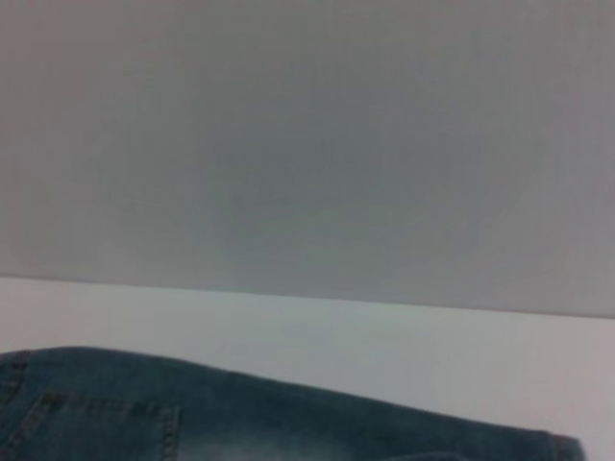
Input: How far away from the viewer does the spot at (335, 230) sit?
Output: 487 millimetres.
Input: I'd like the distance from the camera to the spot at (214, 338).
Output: 488 millimetres.
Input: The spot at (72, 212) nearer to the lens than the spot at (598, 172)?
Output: No.
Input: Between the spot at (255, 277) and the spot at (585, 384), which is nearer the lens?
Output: The spot at (585, 384).
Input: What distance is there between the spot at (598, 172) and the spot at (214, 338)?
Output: 318 millimetres.
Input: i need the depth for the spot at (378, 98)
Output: 406 millimetres.
